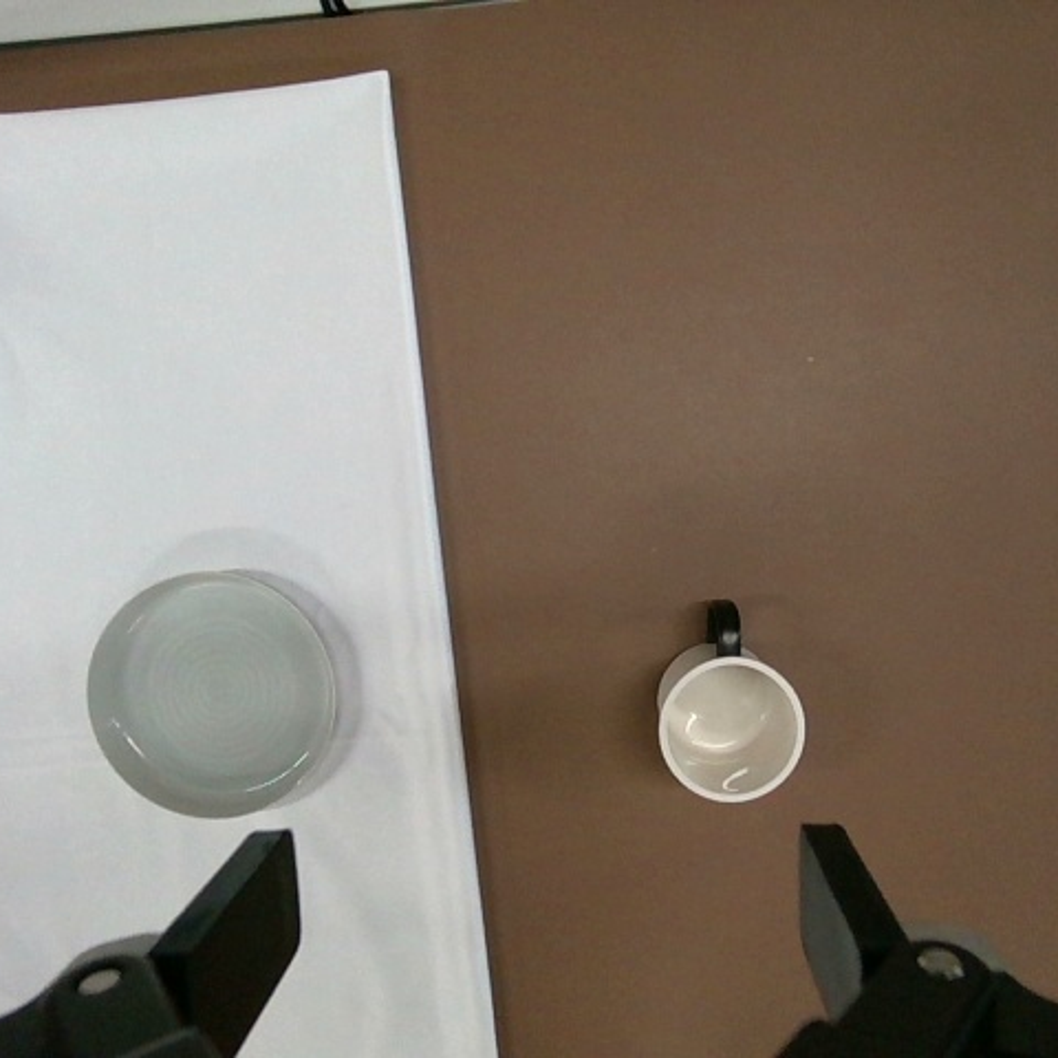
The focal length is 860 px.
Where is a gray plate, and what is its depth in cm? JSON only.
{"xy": [214, 693], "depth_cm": 63.2}
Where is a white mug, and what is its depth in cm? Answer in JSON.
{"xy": [732, 728], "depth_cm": 62.5}
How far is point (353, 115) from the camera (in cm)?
61.2
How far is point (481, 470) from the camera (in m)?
0.63
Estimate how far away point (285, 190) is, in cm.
61.6
